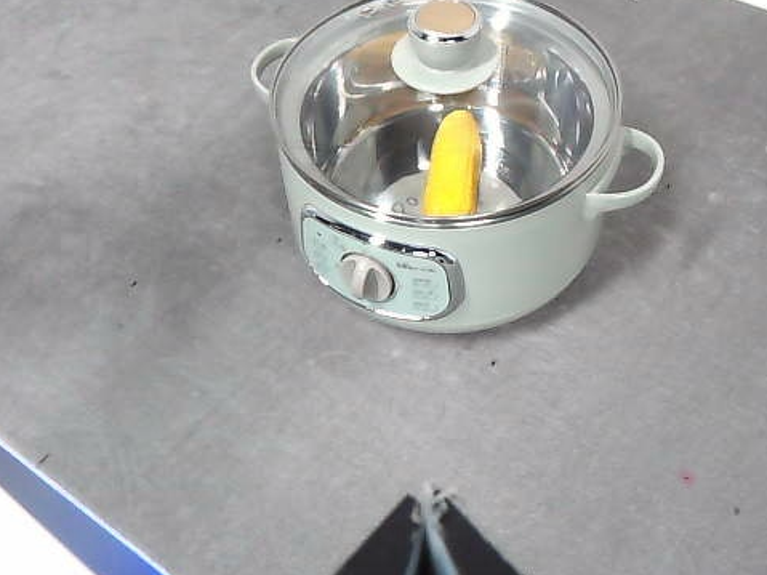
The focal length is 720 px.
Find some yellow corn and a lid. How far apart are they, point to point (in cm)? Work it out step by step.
Yellow corn: pixel (457, 154), depth ≈ 55.4 cm
Lid: pixel (367, 85), depth ≈ 55.9 cm
Gap across the image ≈ 8.8 cm
Depth gap = 55.9 − 55.4 = 0.5 cm
Straight-line distance = √(gap across the image² + depth gap²) = √(8.8² + 0.5²) = 8.8 cm
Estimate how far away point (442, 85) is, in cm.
46.2
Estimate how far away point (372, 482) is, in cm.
49.7
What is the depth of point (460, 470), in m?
0.501
